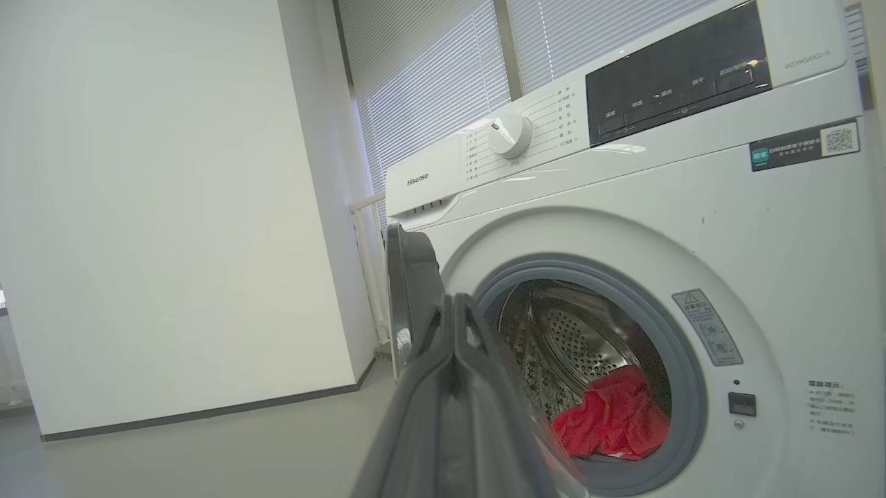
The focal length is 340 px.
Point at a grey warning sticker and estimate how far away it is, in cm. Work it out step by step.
Position in the image: (707, 326)
Endpoints: (686, 291), (731, 365)
Size in the image = √((731 − 686)² + (365 − 291)²) = 87 px
Physical size ≈ 7.9 cm
Depth = focal length × physical size / size in the image = 340 × 7.9 / 87 = 30.9 cm
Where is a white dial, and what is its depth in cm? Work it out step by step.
Position in the image: (509, 135)
Endpoints: (498, 155), (520, 115)
Size in the image = √((520 − 498)² + (155 − 115)²) = 46 px
Physical size ≈ 5.4 cm
Depth = focal length × physical size / size in the image = 340 × 5.4 / 46 = 39.9 cm
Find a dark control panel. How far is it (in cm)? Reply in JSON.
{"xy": [674, 76], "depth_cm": 30.3}
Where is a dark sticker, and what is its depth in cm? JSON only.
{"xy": [803, 146], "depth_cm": 24.3}
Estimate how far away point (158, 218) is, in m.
1.45
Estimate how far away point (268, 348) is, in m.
1.59
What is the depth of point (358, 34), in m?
1.73
